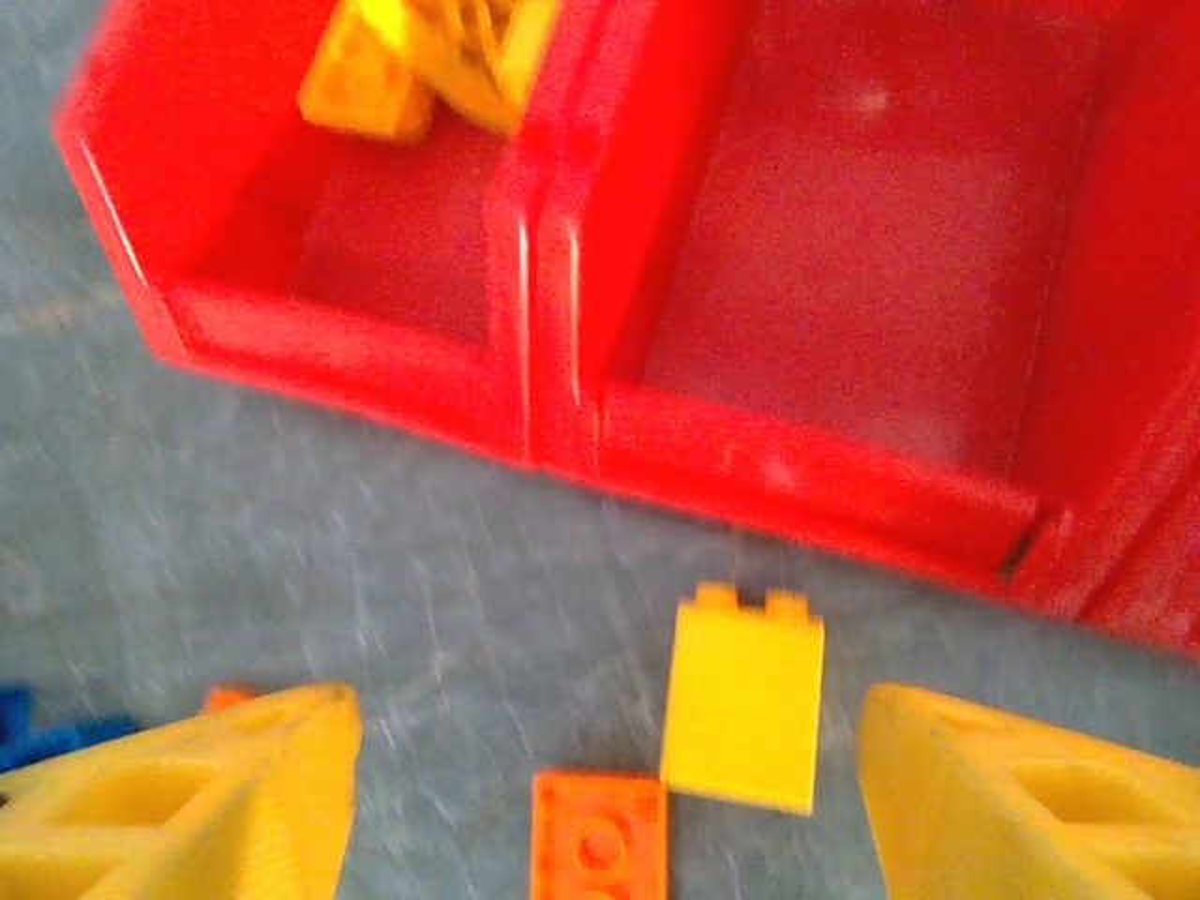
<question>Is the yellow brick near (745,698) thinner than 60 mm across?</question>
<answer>yes</answer>
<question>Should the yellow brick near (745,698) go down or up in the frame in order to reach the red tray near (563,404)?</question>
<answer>up</answer>
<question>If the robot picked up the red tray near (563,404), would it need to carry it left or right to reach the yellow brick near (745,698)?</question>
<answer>right</answer>
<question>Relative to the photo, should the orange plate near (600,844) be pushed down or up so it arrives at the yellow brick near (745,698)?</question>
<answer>up</answer>
